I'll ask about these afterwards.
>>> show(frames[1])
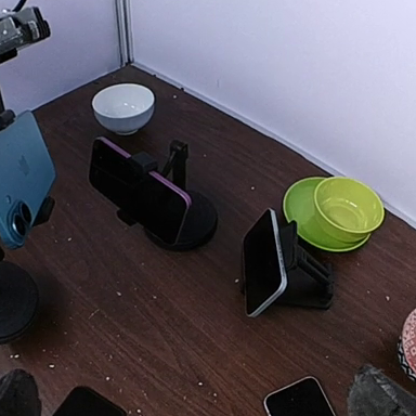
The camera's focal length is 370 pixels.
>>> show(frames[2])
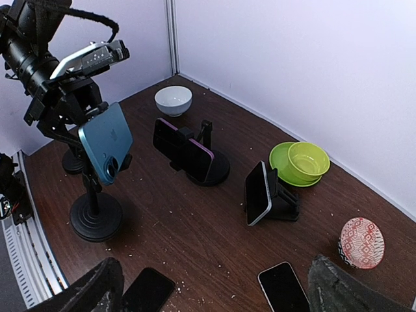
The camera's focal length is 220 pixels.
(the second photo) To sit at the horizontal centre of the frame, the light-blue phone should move right.
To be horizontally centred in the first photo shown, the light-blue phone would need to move right.
